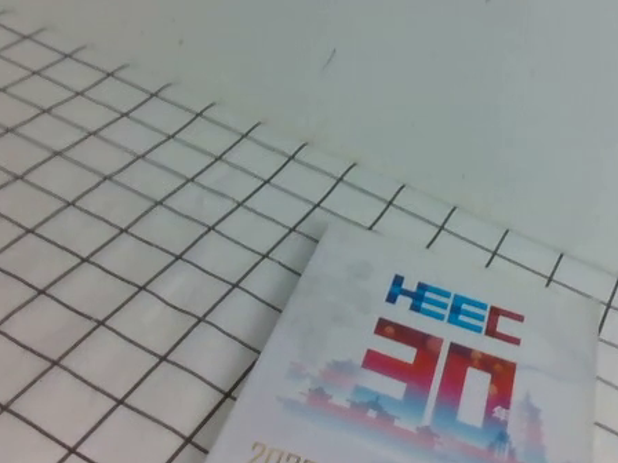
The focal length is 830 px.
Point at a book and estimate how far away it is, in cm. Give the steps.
Position in the image: (415, 376)
Edge pixels: (257, 363), (595, 363)
Span in pixels = 595 - 257 = 338 px
Physical span ≈ 23.4 cm
Distance = focal length × physical span / span in pixels = 830 × 23.4 / 338 = 57.5 cm
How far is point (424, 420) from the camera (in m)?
0.515
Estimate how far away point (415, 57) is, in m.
0.663
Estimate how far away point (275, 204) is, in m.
0.675
